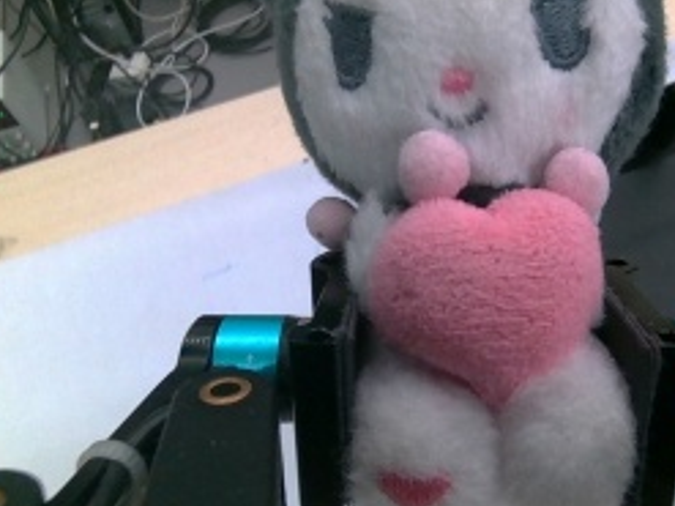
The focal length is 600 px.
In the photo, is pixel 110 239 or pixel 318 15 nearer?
pixel 318 15

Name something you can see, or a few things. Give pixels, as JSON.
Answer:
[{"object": "small plush toy", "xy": [474, 195]}]

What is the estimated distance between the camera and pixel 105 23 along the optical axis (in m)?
1.34

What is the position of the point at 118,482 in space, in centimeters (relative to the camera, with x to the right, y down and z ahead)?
(-2.4, 2.6, 6.9)

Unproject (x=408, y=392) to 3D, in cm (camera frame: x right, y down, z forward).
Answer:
(1.0, 1.9, 7.9)

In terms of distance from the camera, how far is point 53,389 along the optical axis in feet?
0.84

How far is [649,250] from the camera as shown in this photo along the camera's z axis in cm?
25.0

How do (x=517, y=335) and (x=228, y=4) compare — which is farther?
(x=228, y=4)

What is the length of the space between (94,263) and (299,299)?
0.324 feet

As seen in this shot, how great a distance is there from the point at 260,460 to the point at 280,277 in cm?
21.0

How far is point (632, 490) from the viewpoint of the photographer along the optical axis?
0.07 meters

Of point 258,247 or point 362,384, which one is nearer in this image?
point 362,384

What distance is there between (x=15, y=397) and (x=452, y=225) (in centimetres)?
24.0

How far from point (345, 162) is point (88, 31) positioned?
1.44 m

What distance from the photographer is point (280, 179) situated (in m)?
0.30

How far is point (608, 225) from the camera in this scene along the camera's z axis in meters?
0.26

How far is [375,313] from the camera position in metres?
0.08

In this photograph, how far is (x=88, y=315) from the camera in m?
0.27
